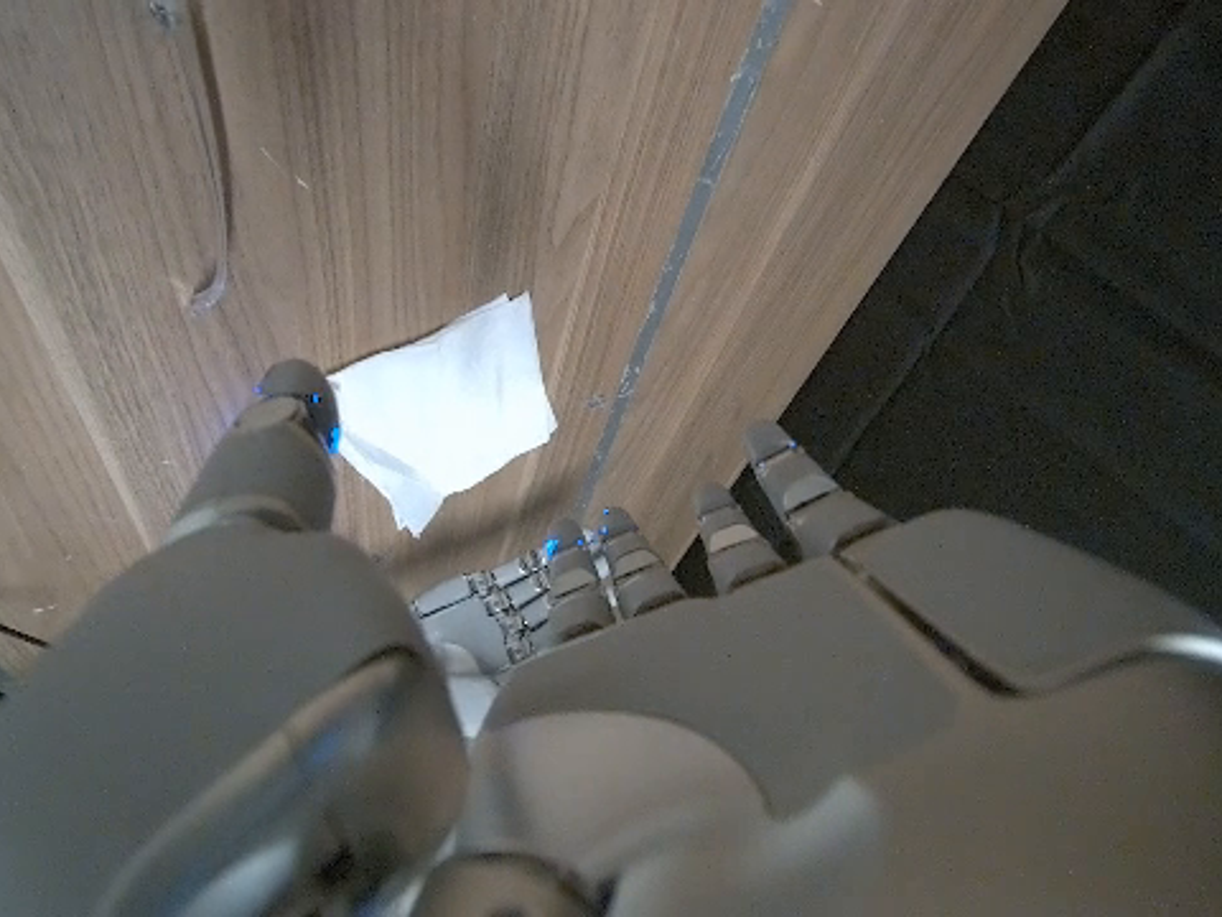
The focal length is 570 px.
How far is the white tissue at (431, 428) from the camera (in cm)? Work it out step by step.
Real size ≈ 14.7 cm
Opposite edges: (352, 464), (540, 379)
Apparent size = √((540 - 352)² + (464 - 379)²) = 206 px
Distance from the camera = focal length × real size / apparent size = 570 × 14.7 / 206 = 40.7 cm
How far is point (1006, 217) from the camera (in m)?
0.421
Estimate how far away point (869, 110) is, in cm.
39.8
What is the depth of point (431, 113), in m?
0.269
